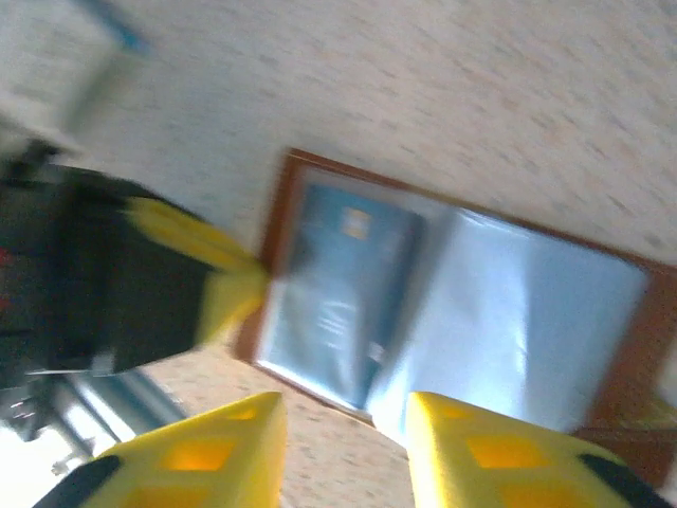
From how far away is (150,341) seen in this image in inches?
5.97

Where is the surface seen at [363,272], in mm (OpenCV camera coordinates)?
(10, 6, 174)

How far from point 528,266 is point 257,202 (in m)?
0.128

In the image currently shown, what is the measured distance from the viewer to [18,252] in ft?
0.332

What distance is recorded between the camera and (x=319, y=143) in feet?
0.625

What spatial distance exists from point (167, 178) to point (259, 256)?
0.081 m

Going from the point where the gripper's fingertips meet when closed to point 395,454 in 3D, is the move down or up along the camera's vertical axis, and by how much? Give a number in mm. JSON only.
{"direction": "down", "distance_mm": 52}

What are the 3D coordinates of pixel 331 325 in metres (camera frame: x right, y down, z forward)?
(-0.004, 0.029, 0.180)

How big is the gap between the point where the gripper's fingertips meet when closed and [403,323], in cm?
8.0

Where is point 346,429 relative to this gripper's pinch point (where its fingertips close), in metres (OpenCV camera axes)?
(0.002, 0.045, 0.099)

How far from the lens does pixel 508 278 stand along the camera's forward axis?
0.149 m

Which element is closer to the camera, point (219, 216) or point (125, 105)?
point (219, 216)

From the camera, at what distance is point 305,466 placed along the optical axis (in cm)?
20.4

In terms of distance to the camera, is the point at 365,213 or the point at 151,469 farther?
the point at 365,213

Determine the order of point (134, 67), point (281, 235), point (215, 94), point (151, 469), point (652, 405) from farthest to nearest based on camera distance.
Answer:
point (134, 67) → point (215, 94) → point (281, 235) → point (652, 405) → point (151, 469)

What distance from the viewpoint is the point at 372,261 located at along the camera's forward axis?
172 mm

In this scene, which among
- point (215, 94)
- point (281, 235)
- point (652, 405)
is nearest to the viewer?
point (652, 405)

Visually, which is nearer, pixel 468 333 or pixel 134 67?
pixel 468 333

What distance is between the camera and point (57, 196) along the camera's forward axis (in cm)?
13.0

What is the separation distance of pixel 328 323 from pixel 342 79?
0.108m

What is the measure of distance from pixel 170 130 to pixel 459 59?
159mm

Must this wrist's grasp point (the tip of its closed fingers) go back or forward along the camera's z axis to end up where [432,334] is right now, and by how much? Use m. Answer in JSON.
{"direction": "forward", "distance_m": 0.069}

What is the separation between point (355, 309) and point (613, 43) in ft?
0.434

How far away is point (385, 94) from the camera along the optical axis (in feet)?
0.574

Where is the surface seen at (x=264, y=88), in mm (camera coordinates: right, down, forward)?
(-37, -83, 202)

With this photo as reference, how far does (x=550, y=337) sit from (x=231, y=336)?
0.152m

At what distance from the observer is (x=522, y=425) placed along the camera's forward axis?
2.84 inches
